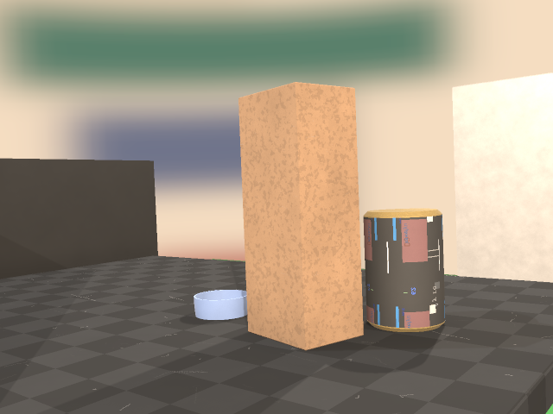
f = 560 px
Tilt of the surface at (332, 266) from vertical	0°
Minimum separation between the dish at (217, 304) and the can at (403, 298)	13 centimeters
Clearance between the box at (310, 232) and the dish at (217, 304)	6 centimeters
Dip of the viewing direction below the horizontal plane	2°
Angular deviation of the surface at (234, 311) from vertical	4°
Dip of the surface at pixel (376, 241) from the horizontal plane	90°
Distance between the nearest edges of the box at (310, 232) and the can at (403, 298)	2 centimeters
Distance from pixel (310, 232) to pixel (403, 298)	11 centimeters
